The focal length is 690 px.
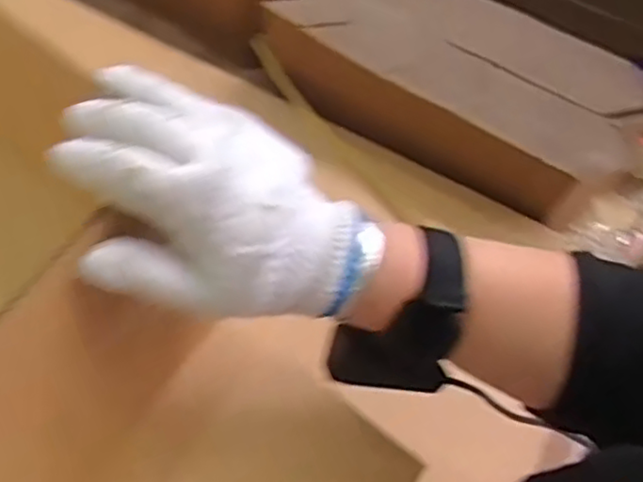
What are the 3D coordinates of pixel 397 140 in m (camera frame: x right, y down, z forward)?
(0.086, -0.114, 0.772)

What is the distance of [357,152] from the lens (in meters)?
0.78

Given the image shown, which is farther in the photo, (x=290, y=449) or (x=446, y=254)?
(x=290, y=449)

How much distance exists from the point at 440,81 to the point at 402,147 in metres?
0.08

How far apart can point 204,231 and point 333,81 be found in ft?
1.59

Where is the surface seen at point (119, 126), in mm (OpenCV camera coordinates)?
(-95, -54, 322)

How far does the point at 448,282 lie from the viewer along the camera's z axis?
1.188 ft

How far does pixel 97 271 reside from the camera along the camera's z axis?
318mm

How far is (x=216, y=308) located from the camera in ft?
1.10

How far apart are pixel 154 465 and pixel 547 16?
0.85 m

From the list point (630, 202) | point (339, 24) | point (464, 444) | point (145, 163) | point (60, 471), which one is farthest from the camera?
point (630, 202)

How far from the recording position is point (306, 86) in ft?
2.64

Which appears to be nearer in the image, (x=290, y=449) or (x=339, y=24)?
(x=290, y=449)

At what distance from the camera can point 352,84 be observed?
0.76 metres

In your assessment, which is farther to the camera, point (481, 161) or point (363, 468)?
point (481, 161)

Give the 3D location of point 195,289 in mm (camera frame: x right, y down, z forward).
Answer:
(-59, 22, 329)

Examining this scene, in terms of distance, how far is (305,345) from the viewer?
0.46 m

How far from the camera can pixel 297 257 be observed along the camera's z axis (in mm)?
340

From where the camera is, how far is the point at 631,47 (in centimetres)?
99.6

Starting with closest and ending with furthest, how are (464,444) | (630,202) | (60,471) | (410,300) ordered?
(410,300), (60,471), (464,444), (630,202)

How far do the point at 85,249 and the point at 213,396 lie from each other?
176mm

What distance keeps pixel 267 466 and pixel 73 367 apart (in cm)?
15.6

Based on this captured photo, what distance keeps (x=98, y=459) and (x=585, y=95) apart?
0.61m
